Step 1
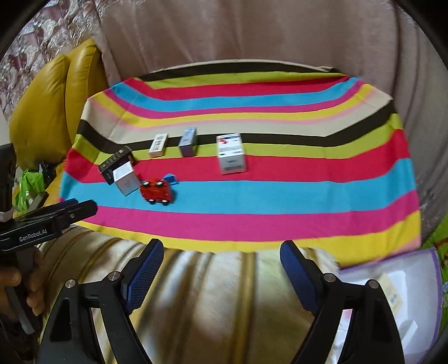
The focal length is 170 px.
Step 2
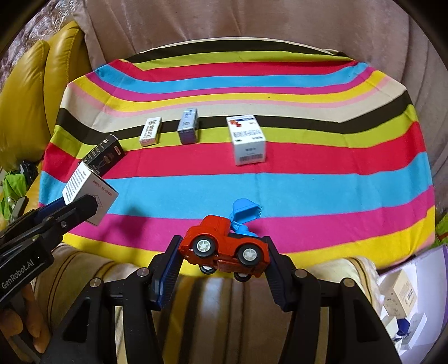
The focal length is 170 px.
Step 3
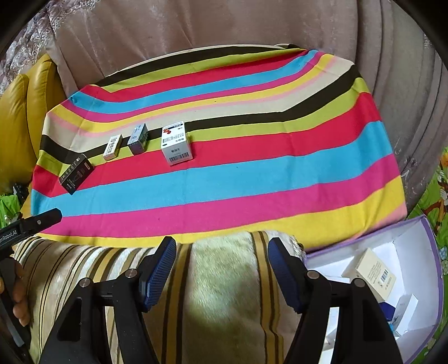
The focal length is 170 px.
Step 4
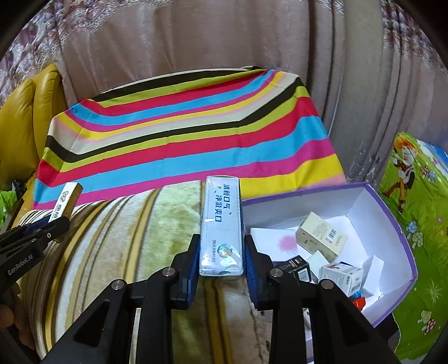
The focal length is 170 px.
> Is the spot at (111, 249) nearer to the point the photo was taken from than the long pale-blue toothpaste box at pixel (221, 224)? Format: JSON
{"estimate": false}
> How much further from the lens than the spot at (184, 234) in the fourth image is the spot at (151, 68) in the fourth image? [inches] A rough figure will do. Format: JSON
{"estimate_in": 15}
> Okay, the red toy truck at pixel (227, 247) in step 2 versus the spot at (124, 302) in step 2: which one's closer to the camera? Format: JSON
{"estimate": "spot at (124, 302) in step 2"}
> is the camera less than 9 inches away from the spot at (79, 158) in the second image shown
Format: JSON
{"estimate": false}
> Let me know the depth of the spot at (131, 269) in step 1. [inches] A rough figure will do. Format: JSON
{"estimate_in": 3}
